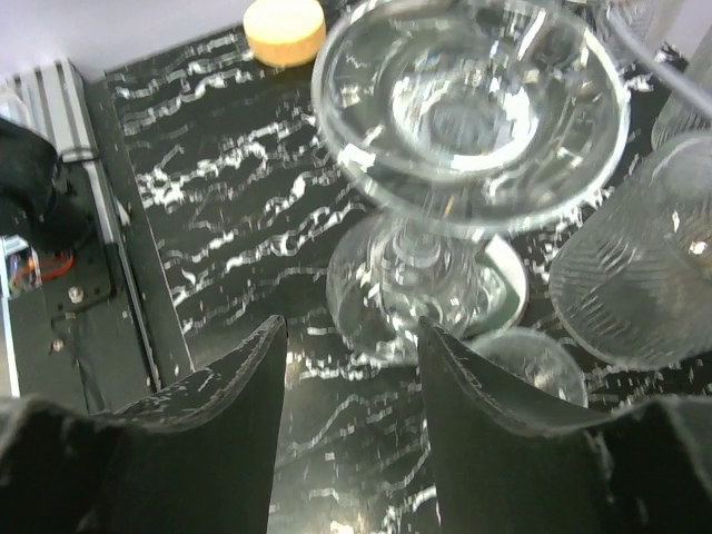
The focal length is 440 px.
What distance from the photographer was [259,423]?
102 mm

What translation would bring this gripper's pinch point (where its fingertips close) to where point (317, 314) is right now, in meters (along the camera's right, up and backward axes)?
(-0.042, -0.024, -0.296)

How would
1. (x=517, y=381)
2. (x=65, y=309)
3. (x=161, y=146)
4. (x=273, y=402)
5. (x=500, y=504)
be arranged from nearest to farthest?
1. (x=500, y=504)
2. (x=517, y=381)
3. (x=273, y=402)
4. (x=65, y=309)
5. (x=161, y=146)

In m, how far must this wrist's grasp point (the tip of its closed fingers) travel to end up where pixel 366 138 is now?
0.068

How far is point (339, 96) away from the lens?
0.335ft

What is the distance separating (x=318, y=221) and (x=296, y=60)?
256mm

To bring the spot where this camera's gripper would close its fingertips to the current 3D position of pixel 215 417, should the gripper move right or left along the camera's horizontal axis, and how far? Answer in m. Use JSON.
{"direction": "left", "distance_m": 0.022}

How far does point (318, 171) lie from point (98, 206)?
265mm

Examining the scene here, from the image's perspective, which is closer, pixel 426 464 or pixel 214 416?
pixel 214 416

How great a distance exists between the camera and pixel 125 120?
1.888ft

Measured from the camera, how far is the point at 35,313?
1.501 feet

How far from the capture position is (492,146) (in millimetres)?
105

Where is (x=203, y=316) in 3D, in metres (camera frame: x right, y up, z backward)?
(-0.163, -0.046, -0.451)

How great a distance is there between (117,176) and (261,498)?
1.808 feet

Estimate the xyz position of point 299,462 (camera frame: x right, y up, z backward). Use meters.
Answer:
(-0.054, -0.170, -0.387)

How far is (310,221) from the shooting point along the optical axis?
491 mm

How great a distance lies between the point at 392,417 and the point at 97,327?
316mm

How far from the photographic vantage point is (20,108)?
0.593 meters

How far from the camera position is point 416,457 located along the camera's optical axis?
0.383m

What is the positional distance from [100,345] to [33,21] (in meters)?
0.464

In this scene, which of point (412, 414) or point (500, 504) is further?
point (412, 414)

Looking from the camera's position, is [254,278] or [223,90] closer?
[254,278]

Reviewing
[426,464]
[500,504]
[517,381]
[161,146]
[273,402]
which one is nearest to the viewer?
[500,504]

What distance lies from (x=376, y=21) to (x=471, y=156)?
0.040 meters

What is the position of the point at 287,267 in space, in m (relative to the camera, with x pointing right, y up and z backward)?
(-0.078, 0.004, -0.469)

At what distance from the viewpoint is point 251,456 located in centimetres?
9.5

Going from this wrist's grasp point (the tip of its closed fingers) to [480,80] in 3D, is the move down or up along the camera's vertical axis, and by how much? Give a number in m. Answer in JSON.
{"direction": "up", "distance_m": 0.068}
